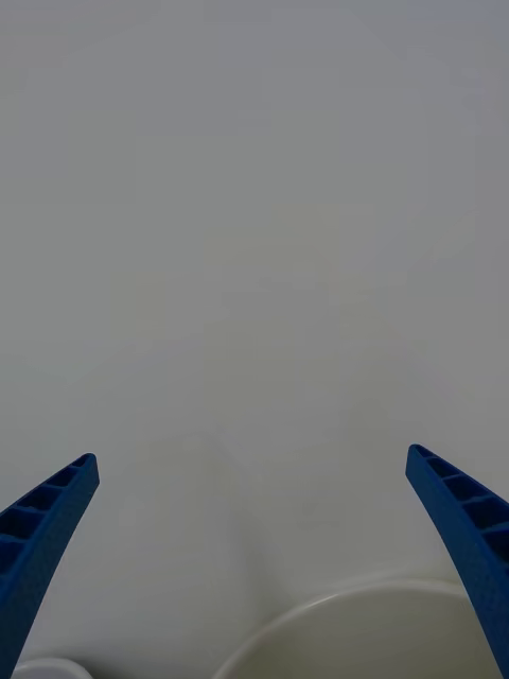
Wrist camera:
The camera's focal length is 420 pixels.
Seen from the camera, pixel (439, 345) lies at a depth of 22 centimeters.
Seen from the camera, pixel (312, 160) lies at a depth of 23 centimeters.
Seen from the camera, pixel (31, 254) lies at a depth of 27 centimeters.
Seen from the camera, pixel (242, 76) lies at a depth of 24 centimeters.
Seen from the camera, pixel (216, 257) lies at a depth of 24 centimeters.
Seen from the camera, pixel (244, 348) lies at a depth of 24 centimeters.
